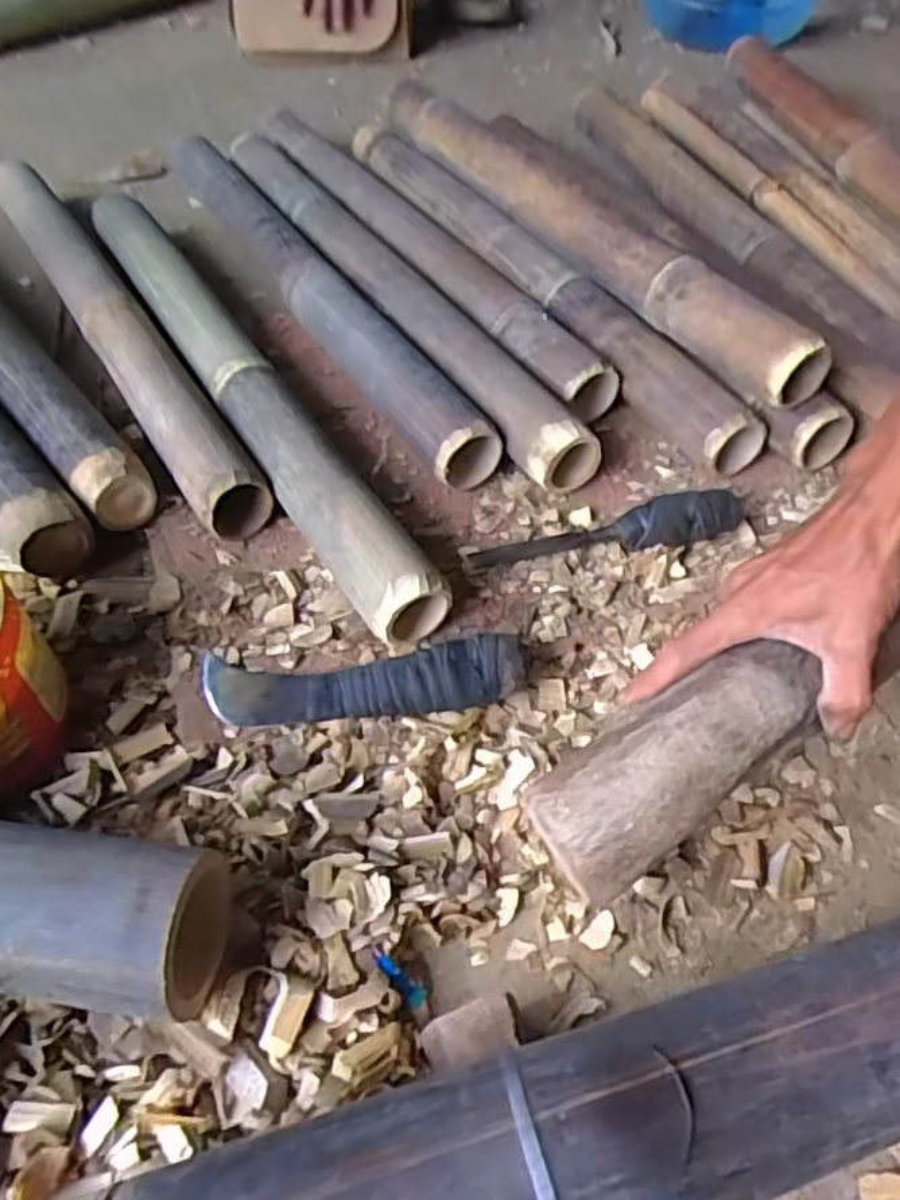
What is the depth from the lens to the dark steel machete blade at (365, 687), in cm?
52.7
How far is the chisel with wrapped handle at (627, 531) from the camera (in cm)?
60.5
